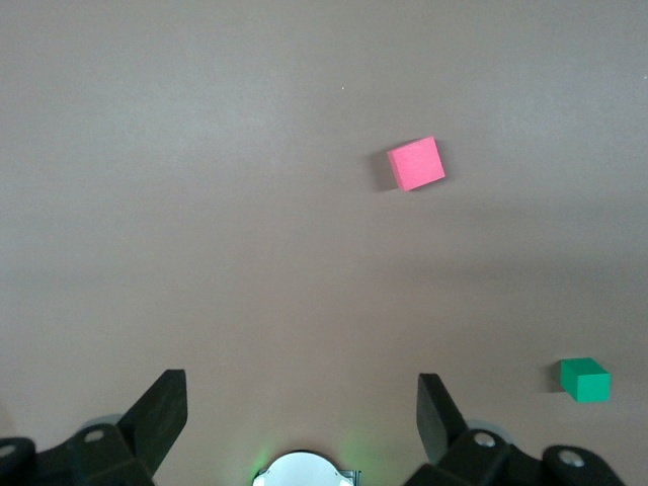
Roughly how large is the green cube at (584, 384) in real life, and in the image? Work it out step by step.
Actual span ~ 7.3 cm
Endpoints: (584, 357), (584, 403)
Span in pixels = 403 - 357 = 46 px
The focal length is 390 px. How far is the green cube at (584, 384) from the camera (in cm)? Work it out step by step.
Distance = focal length * actual span / span in pixels = 390 * 7.3 / 46 = 61.9 cm
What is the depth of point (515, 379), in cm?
67.5
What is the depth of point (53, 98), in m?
0.601
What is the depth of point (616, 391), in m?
0.673
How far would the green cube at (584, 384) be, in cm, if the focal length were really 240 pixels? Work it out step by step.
Distance = focal length * actual span / span in pixels = 240 * 7.3 / 46 = 38.1 cm
